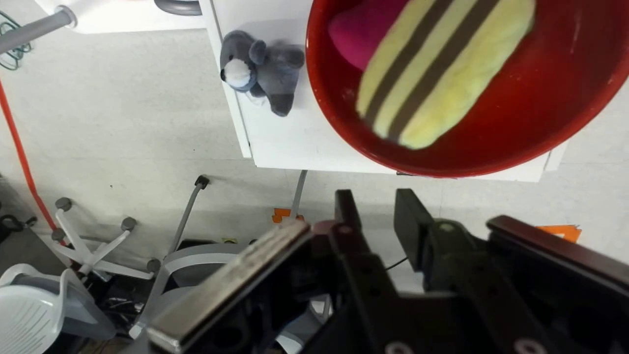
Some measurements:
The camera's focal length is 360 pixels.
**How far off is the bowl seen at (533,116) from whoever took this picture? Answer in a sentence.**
Measured from the camera, the bowl seen at (533,116) is 0.219m away.

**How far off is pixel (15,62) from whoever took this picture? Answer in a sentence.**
Measured from the camera, pixel (15,62) is 1.384m away.

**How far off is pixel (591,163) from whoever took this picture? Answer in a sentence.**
Measured from the camera, pixel (591,163) is 1.140m away.

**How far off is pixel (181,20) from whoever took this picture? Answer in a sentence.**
Measured from the camera, pixel (181,20) is 0.660m away.

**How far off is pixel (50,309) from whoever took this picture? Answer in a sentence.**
Measured from the camera, pixel (50,309) is 1.625m away.

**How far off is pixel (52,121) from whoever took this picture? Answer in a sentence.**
Measured from the camera, pixel (52,121) is 1.546m away.

